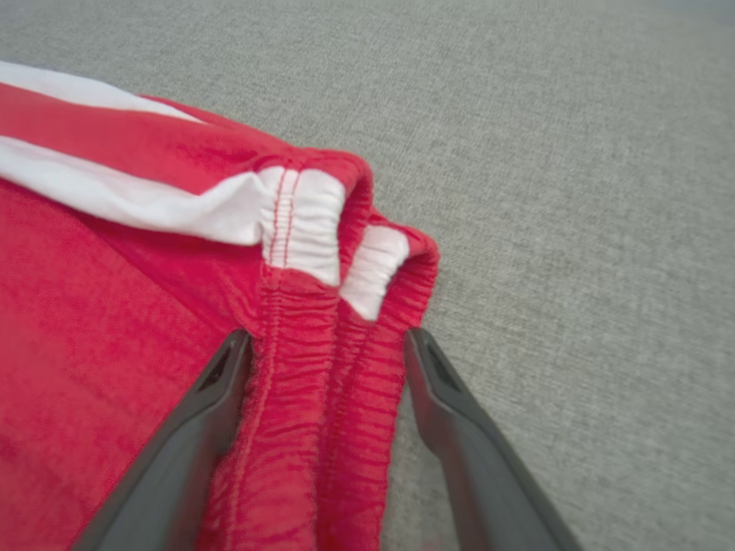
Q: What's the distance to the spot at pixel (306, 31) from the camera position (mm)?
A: 170 millimetres from the camera.
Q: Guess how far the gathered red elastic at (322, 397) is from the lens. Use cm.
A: The depth is 8.2 centimetres.
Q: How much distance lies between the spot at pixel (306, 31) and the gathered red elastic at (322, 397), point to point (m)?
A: Roughly 0.165 metres in a straight line.
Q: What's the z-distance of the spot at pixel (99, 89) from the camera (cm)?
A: It's about 11.5 centimetres away.
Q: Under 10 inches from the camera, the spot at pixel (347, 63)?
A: Yes
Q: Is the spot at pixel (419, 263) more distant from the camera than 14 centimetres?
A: No
